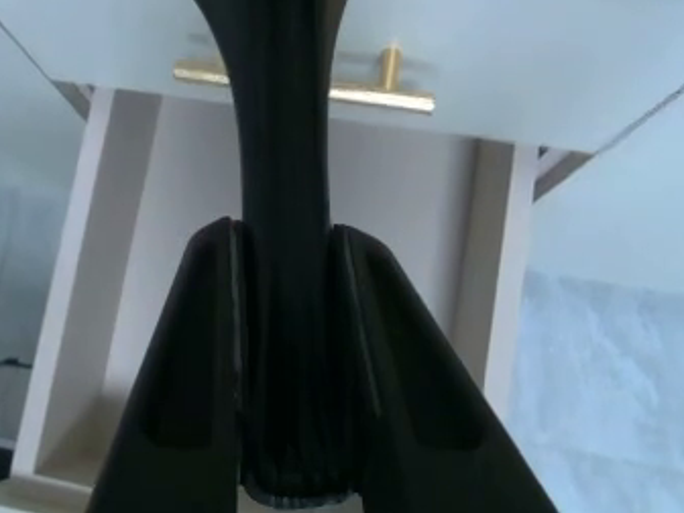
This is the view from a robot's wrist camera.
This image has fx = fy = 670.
Measured from the camera, the open drawer near (123, 286) is 25.4 in away.
The straight-line distance between the open drawer near (123, 286) and point (536, 159) is 15.6 in.
In camera coordinates, point (477, 31) has a depth of 13.9 in.
